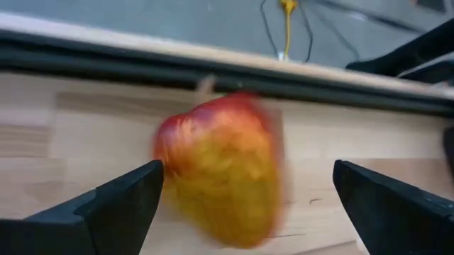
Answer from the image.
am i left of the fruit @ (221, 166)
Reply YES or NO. NO
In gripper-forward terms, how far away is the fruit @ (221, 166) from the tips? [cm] 1.6 cm
